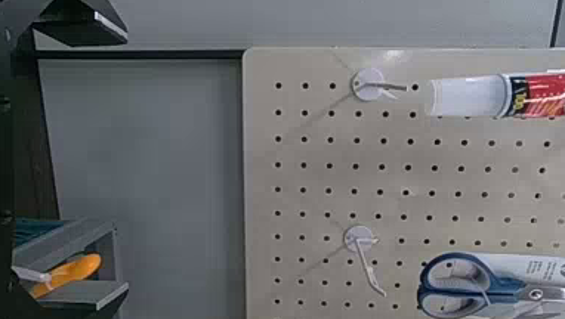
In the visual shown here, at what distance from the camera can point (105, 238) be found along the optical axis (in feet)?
0.97

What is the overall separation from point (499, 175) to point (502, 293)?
0.426 feet

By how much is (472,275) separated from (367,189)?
0.420 feet

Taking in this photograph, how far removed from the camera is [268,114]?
352 mm

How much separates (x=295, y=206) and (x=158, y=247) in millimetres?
197

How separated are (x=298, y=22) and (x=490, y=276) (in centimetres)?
31.8

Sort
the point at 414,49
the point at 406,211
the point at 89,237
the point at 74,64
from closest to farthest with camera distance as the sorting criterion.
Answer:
1. the point at 89,237
2. the point at 414,49
3. the point at 406,211
4. the point at 74,64

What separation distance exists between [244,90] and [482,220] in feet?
0.99

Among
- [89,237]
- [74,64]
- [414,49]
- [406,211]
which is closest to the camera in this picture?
[89,237]

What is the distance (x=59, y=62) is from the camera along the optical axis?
15.27 inches

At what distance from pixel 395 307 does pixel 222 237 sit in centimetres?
23.1

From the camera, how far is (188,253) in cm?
42.1

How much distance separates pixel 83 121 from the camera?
399 millimetres

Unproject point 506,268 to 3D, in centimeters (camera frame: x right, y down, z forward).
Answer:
(19.9, 9.7, 27.9)

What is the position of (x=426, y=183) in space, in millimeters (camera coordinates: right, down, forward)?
(160, 27, 353)

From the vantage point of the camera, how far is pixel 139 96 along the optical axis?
388 mm

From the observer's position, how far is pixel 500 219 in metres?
0.35

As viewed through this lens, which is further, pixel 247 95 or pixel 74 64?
pixel 74 64

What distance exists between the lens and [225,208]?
1.333 feet

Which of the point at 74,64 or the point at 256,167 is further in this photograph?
the point at 74,64

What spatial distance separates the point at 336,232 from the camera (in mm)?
371

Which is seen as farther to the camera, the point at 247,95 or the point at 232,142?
the point at 232,142

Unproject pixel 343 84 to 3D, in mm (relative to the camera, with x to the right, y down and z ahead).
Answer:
(65, -79, 341)
